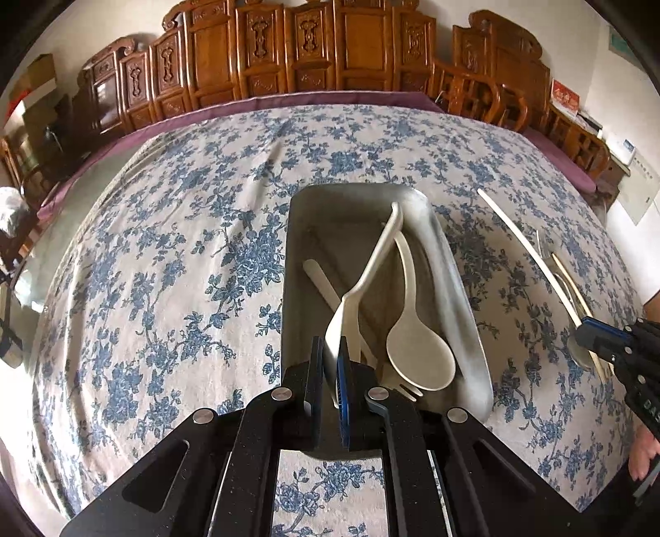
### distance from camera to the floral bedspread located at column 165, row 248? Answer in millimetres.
I'd say 248 mm.

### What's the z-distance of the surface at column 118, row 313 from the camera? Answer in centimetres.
Its depth is about 20.1 cm.

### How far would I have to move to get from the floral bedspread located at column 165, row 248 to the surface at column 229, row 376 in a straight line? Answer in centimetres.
Somewhere around 17.4 cm.

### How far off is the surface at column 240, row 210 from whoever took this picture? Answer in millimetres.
I'd say 274 mm.

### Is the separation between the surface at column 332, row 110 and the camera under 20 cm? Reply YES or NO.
NO.

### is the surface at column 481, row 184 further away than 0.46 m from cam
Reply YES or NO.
NO.

